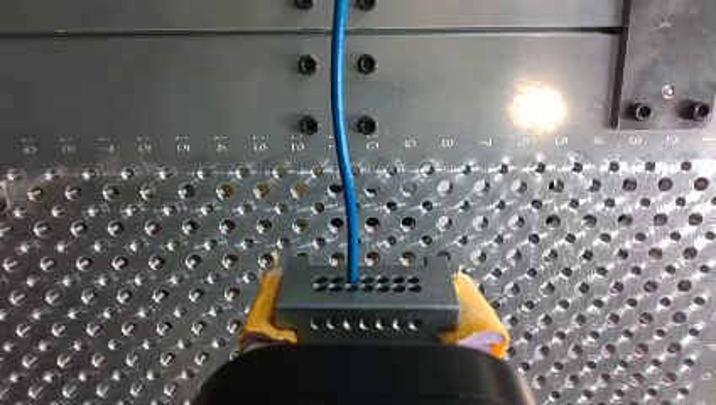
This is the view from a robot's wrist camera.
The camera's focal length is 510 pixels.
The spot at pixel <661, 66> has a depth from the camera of 10 in.
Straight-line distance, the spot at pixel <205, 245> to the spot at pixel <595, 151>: 9 in.
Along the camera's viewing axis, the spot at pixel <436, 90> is 10 in out.
